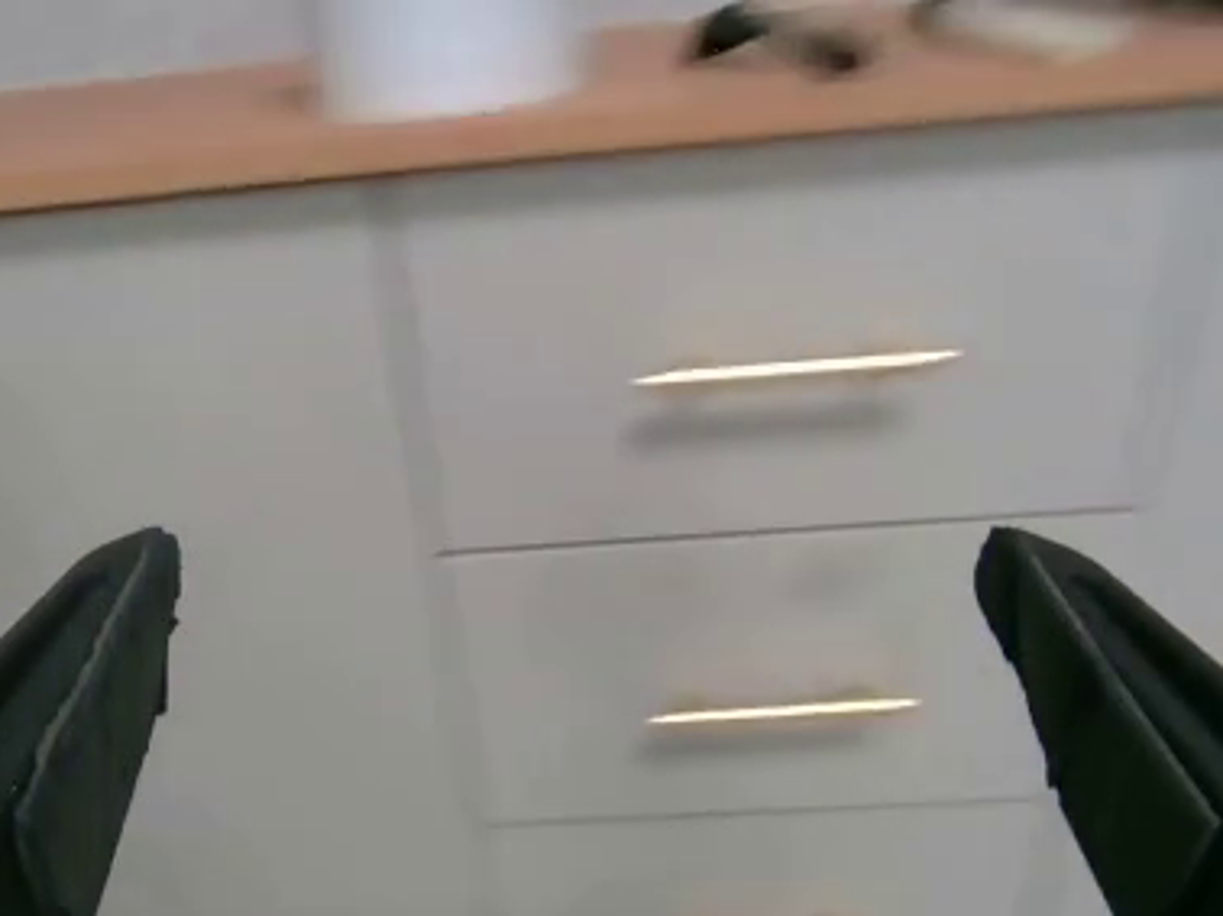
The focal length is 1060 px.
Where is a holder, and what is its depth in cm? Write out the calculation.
Position in the image: (441, 50)
Opposite edges: (318, 61), (580, 61)
Apparent size = 580 − 318 = 262 px
Real size ≈ 13.4 cm
Depth = focal length × real size / apparent size = 1060 × 13.4 / 262 = 54.2 cm
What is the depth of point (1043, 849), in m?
0.77
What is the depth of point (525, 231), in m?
0.53
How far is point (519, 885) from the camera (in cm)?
80.9
